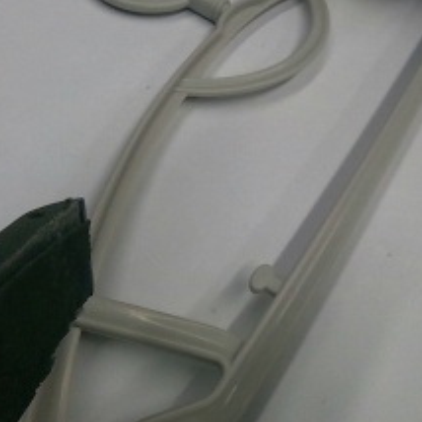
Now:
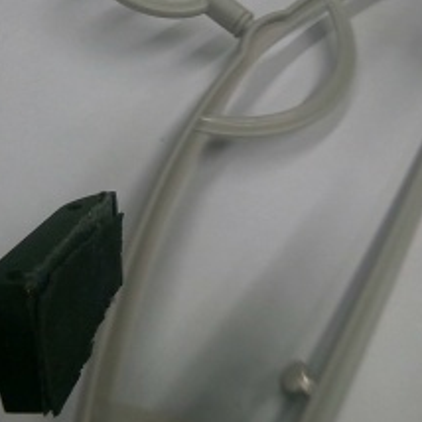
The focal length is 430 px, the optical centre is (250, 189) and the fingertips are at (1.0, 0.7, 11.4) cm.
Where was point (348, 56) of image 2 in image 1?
[321, 24]
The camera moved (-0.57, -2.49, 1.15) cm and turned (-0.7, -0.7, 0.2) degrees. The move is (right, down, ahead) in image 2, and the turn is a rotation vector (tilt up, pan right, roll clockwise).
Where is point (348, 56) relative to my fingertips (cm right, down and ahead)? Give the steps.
Same point in image 1: (321, 24)
Lens distortion: small
With the camera's turn undone = (321, 24) rotated by (0.7, 0.7, -0.2) degrees = (326, 17)
Disparity in y = 17 - 56 = -39 px
Pixels from centre = 17 - 189 = -172 px
Depth = (focal length × move down - pixels from centre × move ahead) / disparity = (430 × (-2.49) - (-172) × 1.15) / (-39) = (-1070.7 - (-197.8)) / (-39) = -872.9 / (-39) = 22.4 cm
Right of the camera = (x - centre x) × depth / focal length = (348 - 250) × 22.4 / 430 = 5.1 cm
Down from the camera = (y - centre y) × depth / focal length = (56 - 189) × 22.4 / 430 = -6.9 cm
From the fingertips = (right, down, depth) - fingertips = (5.1, -6.9, 22.4) - (1.0, 0.7, 11.4) = (4.1, -7.6, 11.0) cm
Would the fingertips close on that exact spot? no
